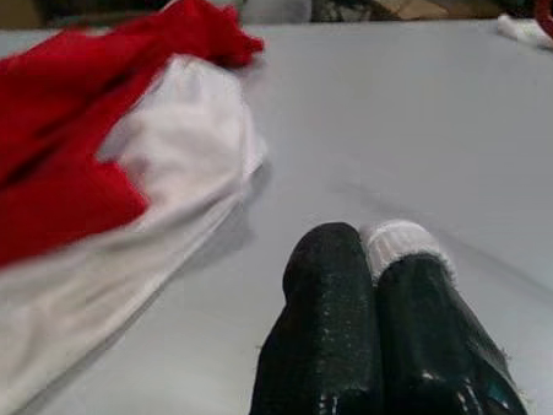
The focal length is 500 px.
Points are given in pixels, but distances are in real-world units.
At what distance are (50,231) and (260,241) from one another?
0.125 metres

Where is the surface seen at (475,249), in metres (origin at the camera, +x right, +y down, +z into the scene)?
(0.132, 0.028, 0.322)

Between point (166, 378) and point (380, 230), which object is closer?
point (380, 230)

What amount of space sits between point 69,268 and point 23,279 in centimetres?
2.2

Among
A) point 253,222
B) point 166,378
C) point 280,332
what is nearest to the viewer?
point 280,332

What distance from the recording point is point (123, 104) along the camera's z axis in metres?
0.357

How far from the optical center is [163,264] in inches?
11.71

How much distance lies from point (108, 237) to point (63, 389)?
8.6 cm

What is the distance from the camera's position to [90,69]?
37.5cm

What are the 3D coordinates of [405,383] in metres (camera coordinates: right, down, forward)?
(0.016, 0.022, 0.060)

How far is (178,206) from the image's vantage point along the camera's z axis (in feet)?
1.049

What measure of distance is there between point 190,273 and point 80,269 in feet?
0.203

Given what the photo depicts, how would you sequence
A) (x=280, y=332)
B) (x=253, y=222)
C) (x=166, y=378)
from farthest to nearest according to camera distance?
(x=253, y=222) → (x=166, y=378) → (x=280, y=332)

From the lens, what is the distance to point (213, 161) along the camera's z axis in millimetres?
350

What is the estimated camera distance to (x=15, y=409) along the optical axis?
246 mm

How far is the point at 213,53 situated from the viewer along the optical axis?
0.561 m

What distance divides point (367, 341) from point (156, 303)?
0.803 feet

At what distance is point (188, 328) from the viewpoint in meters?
0.279

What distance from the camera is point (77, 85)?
1.219 feet

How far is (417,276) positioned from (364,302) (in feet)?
0.034

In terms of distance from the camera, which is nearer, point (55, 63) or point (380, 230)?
point (380, 230)

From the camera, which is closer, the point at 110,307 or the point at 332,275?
the point at 332,275

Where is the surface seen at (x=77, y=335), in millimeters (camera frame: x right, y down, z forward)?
(-101, 66, 266)
